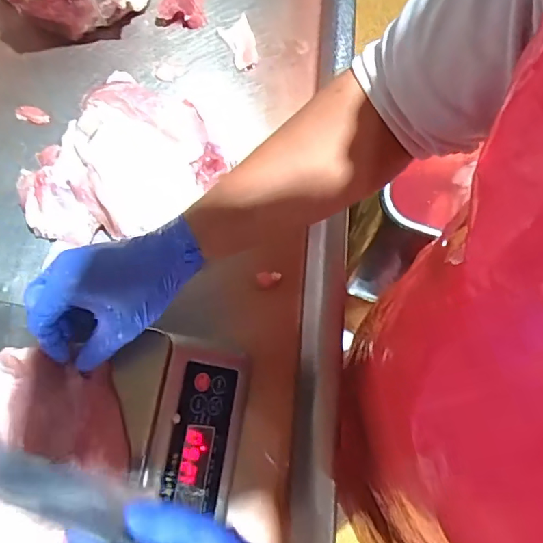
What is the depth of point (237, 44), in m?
0.65
